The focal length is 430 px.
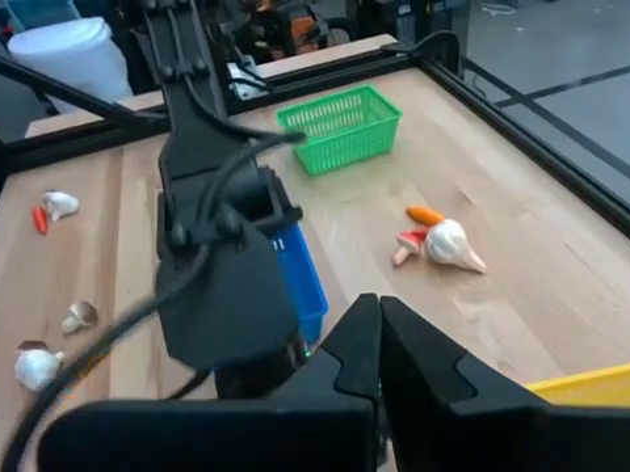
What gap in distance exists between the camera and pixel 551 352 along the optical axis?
0.354 meters

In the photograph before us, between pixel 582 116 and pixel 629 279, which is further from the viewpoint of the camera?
pixel 582 116

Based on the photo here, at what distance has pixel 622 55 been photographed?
7.790 feet

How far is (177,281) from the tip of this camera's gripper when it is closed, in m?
0.117

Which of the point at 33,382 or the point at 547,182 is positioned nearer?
the point at 33,382

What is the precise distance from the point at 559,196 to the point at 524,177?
0.050 meters

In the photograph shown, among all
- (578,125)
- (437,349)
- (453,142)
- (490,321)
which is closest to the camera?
(437,349)

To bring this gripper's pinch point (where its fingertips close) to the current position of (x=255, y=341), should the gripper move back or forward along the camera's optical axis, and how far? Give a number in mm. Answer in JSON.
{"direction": "forward", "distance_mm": 81}

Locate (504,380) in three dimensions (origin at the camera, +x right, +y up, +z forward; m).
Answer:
(0.029, -0.022, 0.063)

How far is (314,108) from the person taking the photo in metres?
0.628

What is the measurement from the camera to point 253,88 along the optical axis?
0.753 meters

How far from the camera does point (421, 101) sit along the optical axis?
689 mm

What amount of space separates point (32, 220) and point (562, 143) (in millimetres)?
2041

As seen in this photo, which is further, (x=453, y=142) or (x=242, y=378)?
(x=453, y=142)

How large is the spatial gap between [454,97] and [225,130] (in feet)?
1.651

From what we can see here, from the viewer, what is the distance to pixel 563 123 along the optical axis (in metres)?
2.002

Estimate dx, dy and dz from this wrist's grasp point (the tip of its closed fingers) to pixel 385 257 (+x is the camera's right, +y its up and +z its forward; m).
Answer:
(0.060, -0.004, 0.354)

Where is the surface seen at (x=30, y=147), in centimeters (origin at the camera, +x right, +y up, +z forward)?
(-46.4, 14.5, 72.8)

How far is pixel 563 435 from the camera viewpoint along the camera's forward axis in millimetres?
35

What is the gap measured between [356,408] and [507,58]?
2.982m

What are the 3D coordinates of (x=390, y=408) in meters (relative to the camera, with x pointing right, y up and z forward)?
(0.016, -0.036, 0.087)

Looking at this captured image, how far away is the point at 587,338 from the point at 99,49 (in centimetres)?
212.2

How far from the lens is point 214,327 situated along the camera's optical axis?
191mm

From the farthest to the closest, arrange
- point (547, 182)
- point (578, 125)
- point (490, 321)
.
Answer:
point (578, 125), point (547, 182), point (490, 321)

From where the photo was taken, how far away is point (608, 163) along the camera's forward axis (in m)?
1.756

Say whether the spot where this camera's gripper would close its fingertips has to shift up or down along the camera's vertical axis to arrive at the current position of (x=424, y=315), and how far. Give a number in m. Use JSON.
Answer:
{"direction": "down", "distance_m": 0.056}

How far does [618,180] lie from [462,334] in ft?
5.708
